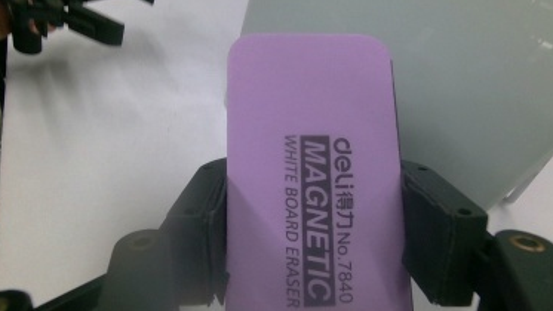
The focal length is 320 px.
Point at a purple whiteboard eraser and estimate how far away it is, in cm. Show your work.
Location: (319, 282)
Edges: (229, 187), (399, 187)
Apparent size = 399 - 229 = 170 px
True size: about 4.6 cm
Distance from the camera = focal length * true size / apparent size = 320 * 4.6 / 170 = 8.7 cm
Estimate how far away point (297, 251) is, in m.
0.085
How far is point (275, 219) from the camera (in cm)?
8.6
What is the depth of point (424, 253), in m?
0.078
